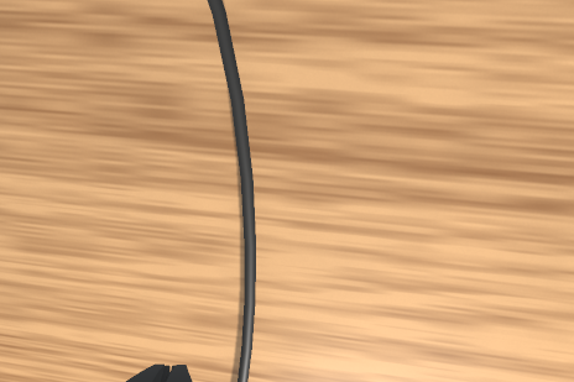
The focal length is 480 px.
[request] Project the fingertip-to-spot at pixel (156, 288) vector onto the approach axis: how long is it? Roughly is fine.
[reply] 0.11 meters
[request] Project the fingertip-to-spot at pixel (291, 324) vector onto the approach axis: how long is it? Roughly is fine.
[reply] 0.10 meters
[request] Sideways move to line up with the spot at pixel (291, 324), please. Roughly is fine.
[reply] Right by 0.04 meters
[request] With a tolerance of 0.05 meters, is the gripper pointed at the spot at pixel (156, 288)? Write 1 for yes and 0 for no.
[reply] 1
